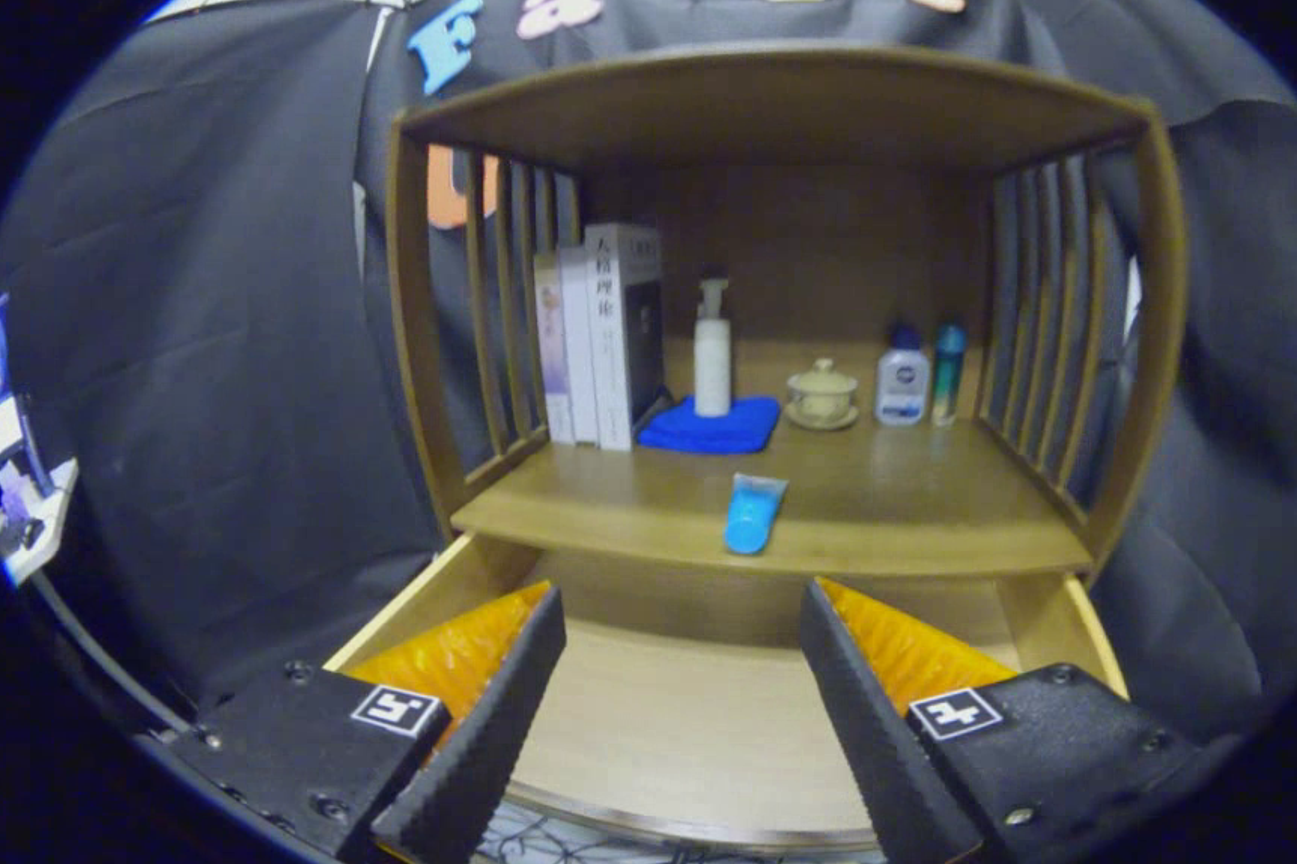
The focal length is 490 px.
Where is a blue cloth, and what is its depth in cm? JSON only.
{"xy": [689, 434], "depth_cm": 53.0}
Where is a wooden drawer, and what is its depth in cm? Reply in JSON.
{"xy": [683, 750], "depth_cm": 25.7}
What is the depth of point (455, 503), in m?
0.383
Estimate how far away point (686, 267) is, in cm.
61.4
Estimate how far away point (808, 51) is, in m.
0.217
